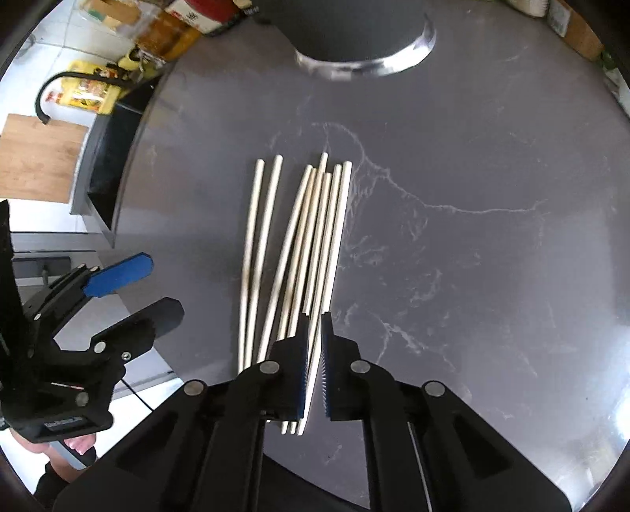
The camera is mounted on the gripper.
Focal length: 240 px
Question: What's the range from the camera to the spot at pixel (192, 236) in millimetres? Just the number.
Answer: 196

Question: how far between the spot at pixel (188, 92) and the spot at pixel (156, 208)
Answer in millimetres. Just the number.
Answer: 149

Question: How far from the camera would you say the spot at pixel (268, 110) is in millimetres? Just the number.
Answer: 158

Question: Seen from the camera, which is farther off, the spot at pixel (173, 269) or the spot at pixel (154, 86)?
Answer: spot at pixel (154, 86)

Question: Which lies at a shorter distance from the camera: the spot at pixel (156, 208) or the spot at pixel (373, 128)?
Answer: spot at pixel (373, 128)

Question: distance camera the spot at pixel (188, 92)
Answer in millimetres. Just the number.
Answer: 212

